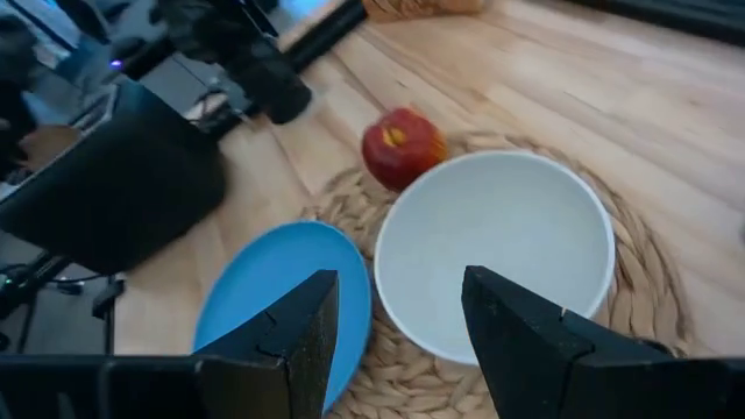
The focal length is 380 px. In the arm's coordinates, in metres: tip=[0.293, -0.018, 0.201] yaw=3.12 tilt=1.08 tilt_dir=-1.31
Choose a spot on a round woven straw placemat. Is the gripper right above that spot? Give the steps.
Round woven straw placemat: at (634, 303)
Where the gripper would land: (523, 405)
Gap right in the image ≈ 0.087 m
Gap up in the image ≈ 0.055 m
Image right, in the arm's axes = (cos(yaw), sin(yaw)) = (cos(3.12), sin(3.12)) = (-1.000, 0.022)
Image up, in the arm's axes = (-sin(yaw), cos(yaw)) = (-0.022, -1.000)
Move = gap right × image right + gap up × image up = 0.087 × (-1.000, 0.022) + 0.055 × (-0.022, -1.000) = (-0.088, -0.053) m
Target = tip + move = (0.293, -0.018) + (-0.088, -0.053) = (0.205, -0.071) m
Length of the move = √((-0.088)² + (-0.053)²) = 0.103 m
Lined up (within 0.02 m)? 0.103 ≥ 0.02, so no
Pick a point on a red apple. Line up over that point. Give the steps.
Red apple: at (403, 146)
Where the gripper would land: (523, 405)
Gap right in the image ≈ -0.040 m
Gap up in the image ≈ 0.188 m
Image right, in the arm's axes = (cos(yaw), sin(yaw)) = (cos(3.12), sin(3.12)) = (-1.000, 0.022)
Image up, in the arm's axes = (-sin(yaw), cos(yaw)) = (-0.022, -1.000)
Move = gap right × image right + gap up × image up = -0.040 × (-1.000, 0.022) + 0.188 × (-0.022, -1.000) = (0.036, -0.189) m
Target = tip + move = (0.293, -0.018) + (0.036, -0.189) = (0.329, -0.207) m
Length of the move = √(0.036² + (-0.189)²) = 0.192 m
Lined up already (within 0.02 m)? 0.192 ≥ 0.02, so no
